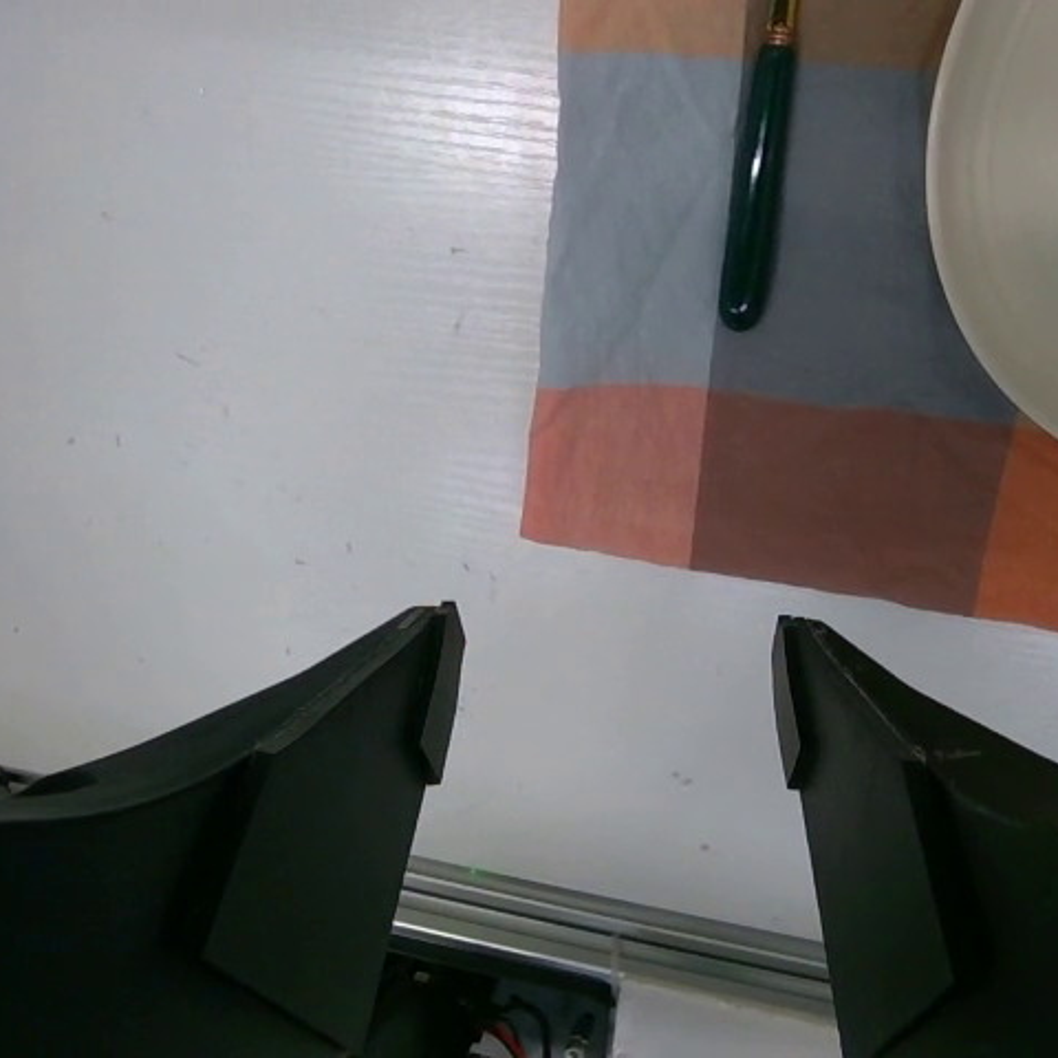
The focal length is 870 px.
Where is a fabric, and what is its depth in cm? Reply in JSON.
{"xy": [834, 450], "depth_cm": 30.0}
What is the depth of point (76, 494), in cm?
37.8
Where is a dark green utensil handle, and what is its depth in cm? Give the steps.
Position in the image: (757, 197)
Opposite edges: (741, 330), (773, 45)
Size in the image = sqrt((773 - 741)^2 + (330 - 45)^2) = 287 px
Physical size: about 8.2 cm
Depth = focal length * physical size / size in the image = 870 * 8.2 / 287 = 24.9 cm
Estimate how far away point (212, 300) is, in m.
0.326
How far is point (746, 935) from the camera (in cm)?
41.6
